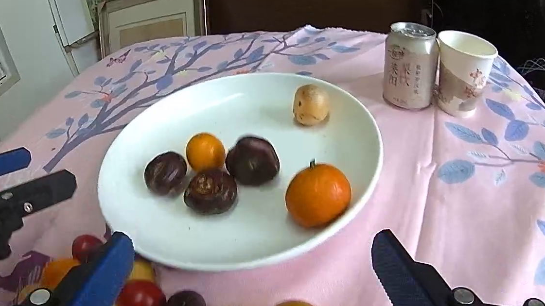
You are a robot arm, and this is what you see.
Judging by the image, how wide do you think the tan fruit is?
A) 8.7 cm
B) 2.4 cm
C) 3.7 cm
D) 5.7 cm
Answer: C
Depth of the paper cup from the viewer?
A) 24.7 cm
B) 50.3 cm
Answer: A
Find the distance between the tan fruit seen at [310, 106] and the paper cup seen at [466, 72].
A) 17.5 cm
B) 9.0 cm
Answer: A
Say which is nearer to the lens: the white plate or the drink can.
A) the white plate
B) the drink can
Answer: B
